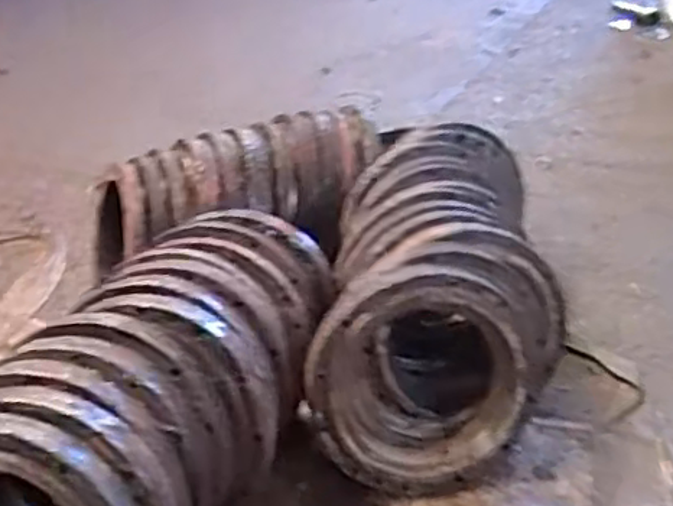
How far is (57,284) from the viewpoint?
4.287 ft

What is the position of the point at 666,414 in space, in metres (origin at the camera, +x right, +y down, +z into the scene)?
(0.390, 0.190, 1.022)

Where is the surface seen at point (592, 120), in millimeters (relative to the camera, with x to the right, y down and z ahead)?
(522, -269, 1746)

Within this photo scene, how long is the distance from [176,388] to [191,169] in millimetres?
414

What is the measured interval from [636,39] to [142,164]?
4.684 feet

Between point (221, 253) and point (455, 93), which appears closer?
point (221, 253)

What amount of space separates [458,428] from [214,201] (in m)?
0.424

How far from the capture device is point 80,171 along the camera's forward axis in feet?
5.214

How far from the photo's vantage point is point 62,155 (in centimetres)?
164.6

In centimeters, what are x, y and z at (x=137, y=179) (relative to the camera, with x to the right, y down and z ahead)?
(-25.6, -9.4, 109.1)

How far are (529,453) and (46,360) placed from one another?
0.528 metres

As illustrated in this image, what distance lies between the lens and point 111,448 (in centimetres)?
68.5

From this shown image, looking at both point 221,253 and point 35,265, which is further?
point 35,265

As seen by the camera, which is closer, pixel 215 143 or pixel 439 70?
pixel 215 143

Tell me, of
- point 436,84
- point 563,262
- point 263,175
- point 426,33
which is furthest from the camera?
point 426,33

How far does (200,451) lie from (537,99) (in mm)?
1292

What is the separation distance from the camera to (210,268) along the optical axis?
0.888 metres

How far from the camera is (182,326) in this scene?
2.630 feet

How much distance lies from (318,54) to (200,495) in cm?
158.0

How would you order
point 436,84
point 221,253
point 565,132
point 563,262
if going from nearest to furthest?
point 221,253 < point 563,262 < point 565,132 < point 436,84

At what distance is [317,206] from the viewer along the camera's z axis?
1148mm

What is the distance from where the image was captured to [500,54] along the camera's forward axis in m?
2.046

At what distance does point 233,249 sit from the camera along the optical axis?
926 millimetres
